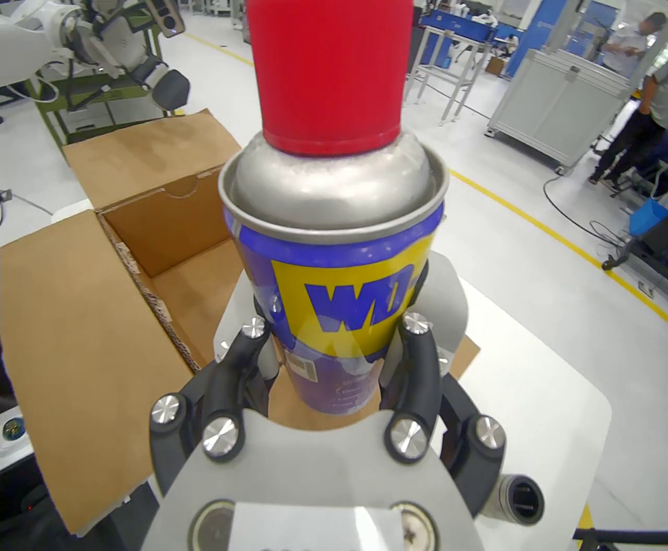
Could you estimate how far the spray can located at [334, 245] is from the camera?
around 5.8 cm

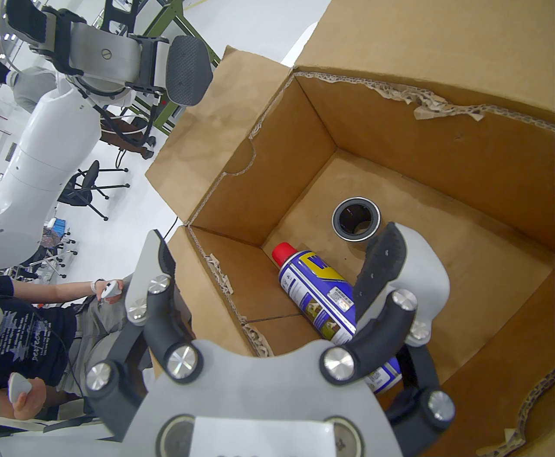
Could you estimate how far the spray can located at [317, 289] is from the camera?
around 23.1 cm

